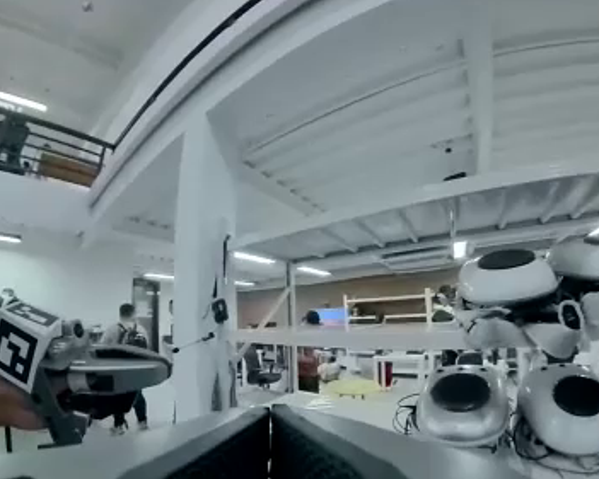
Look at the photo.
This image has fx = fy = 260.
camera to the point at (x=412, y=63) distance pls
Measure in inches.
55.4
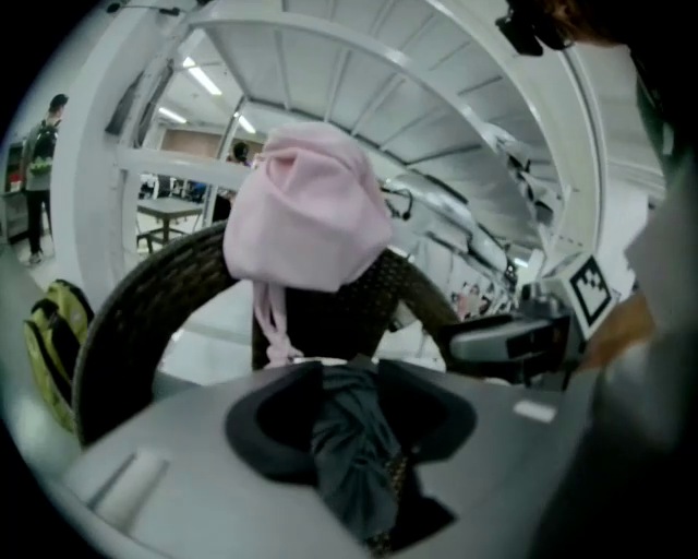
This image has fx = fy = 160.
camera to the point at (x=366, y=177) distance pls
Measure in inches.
9.5
